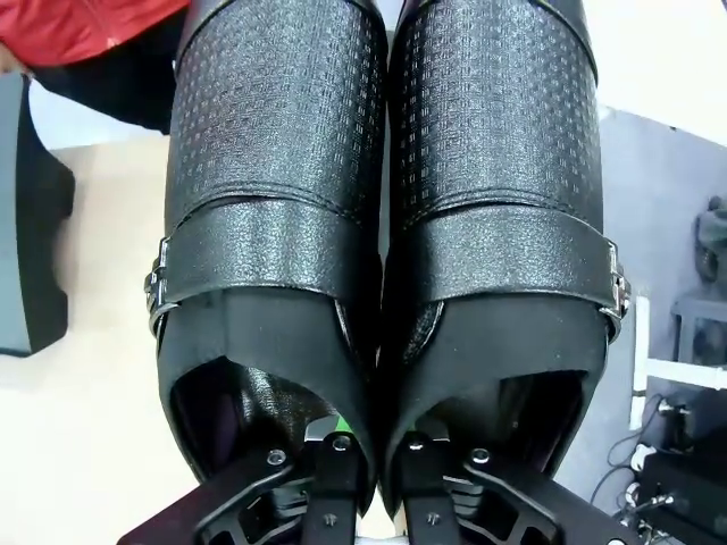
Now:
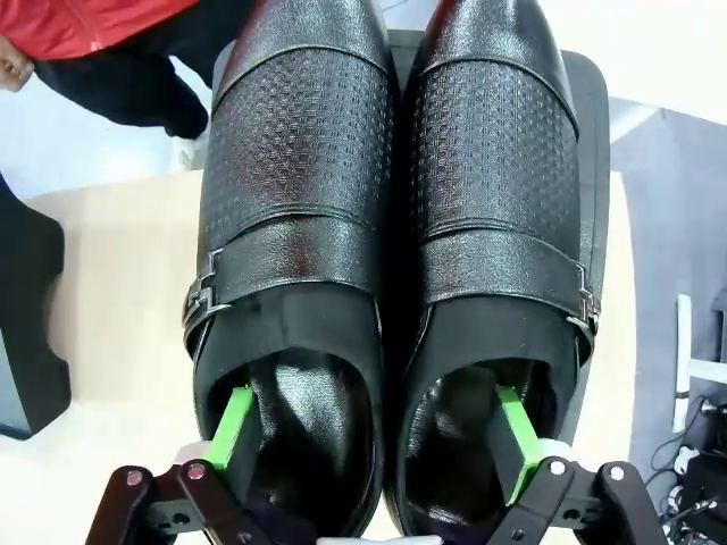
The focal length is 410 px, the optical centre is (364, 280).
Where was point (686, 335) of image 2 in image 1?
[644, 336]
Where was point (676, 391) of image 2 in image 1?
[633, 389]
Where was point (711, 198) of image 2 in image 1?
[675, 207]
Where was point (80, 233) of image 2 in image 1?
[88, 181]
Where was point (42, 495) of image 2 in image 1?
[26, 429]
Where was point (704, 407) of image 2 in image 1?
[661, 407]
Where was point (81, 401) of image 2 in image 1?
[76, 331]
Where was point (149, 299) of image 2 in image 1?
[150, 238]
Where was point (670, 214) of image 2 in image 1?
[632, 219]
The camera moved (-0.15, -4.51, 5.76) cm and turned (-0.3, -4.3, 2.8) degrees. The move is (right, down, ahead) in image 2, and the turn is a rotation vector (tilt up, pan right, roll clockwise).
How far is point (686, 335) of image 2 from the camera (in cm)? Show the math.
Match in image 1: (644, 336)
Lens distortion: too large to triangulate
Estimated depth ≈ 107.4 cm
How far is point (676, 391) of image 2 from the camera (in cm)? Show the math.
Match in image 1: (633, 389)
Lens distortion: too large to triangulate
Estimated depth ≈ 107.7 cm
